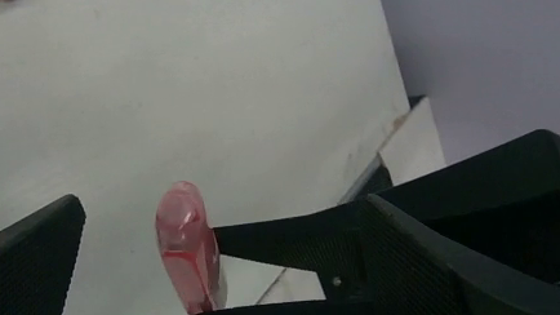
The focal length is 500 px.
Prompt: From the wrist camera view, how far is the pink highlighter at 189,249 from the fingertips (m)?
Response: 0.010 m

